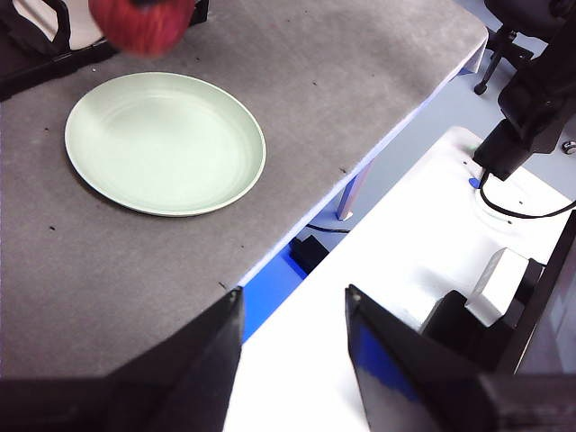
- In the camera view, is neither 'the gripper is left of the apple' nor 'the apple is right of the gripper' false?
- no
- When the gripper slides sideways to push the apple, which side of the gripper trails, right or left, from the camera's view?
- right
